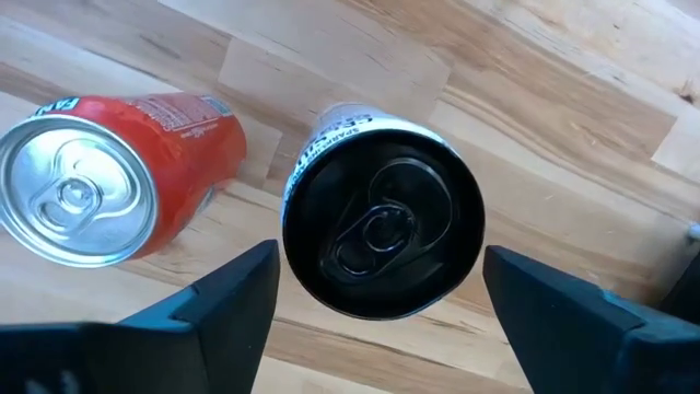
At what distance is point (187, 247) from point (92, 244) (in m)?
0.14

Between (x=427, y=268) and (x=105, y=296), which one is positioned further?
(x=105, y=296)

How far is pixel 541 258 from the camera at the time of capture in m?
0.28

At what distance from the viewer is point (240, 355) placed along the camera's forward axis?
0.07m

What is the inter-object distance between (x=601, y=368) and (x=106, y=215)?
149 millimetres

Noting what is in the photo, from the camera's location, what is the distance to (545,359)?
0.08 meters

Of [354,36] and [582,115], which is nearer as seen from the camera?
[354,36]

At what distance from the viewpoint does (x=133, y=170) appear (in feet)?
0.40

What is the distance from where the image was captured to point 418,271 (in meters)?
0.12

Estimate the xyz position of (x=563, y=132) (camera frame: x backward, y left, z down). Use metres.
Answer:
(-0.256, -0.150, -0.047)

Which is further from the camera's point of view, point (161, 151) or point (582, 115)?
point (582, 115)

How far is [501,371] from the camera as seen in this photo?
31.6cm

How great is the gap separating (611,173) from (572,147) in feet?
0.13

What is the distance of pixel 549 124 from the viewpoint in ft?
0.83

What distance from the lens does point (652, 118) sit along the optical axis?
0.845 feet

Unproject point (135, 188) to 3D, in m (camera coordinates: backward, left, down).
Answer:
(-0.123, 0.078, -0.003)

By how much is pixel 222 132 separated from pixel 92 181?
0.08 m
